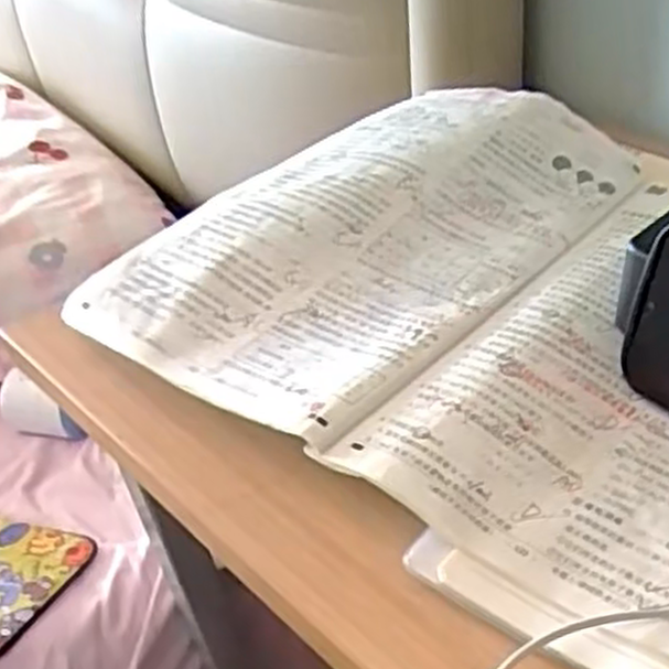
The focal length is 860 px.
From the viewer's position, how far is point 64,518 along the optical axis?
0.763 m

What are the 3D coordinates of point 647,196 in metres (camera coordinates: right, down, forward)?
(0.187, -0.082, 0.508)

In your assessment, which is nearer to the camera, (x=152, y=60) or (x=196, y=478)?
(x=196, y=478)

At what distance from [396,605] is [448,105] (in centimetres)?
35.6

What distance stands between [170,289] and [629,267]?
9.28 inches

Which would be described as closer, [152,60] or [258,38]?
[258,38]

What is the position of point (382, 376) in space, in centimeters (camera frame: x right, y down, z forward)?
(2.3, 2.0, 40.0)

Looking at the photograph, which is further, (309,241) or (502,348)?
(309,241)

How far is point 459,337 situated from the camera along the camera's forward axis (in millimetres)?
419

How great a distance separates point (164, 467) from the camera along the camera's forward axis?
412mm

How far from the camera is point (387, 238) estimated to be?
490 millimetres

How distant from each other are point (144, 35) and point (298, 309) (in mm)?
602

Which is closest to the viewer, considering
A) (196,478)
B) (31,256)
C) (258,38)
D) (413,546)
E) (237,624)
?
(413,546)

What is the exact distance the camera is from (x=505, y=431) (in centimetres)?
36.6

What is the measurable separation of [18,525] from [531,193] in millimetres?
512

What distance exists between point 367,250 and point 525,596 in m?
0.231

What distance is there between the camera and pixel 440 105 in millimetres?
577

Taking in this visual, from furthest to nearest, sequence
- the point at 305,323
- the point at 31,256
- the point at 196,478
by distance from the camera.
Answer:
the point at 31,256
the point at 305,323
the point at 196,478

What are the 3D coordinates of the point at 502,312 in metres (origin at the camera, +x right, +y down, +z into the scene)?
(0.084, -0.011, 0.431)

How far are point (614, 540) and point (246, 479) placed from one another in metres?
0.164

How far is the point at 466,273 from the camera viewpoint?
1.500 ft

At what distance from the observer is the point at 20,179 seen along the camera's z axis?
102.0 centimetres

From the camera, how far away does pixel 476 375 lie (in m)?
0.394
